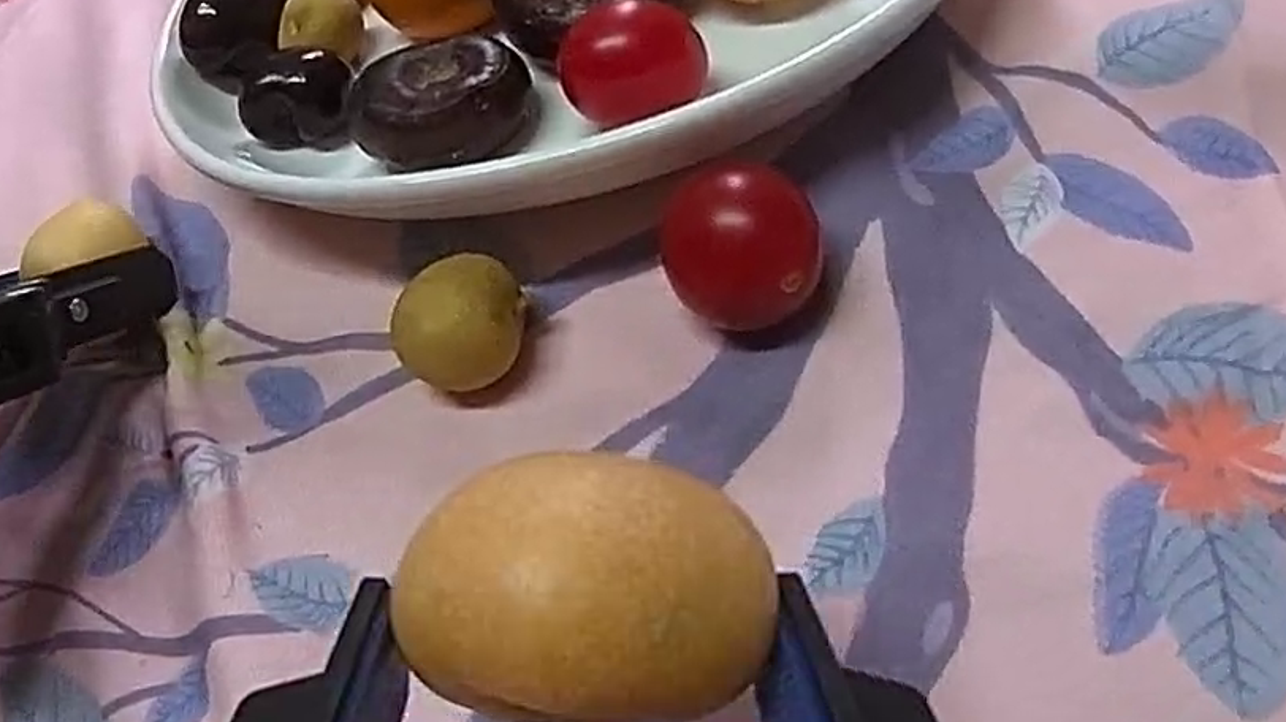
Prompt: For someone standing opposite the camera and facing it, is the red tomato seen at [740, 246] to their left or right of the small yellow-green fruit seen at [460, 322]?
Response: left

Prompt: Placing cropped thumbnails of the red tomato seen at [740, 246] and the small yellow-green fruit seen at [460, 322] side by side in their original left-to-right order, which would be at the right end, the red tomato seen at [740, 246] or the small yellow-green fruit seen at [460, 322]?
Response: the red tomato

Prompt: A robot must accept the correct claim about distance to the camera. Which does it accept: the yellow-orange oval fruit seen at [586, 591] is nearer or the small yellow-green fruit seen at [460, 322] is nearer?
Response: the yellow-orange oval fruit is nearer

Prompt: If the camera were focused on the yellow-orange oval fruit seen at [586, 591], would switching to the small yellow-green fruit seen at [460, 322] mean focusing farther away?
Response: yes

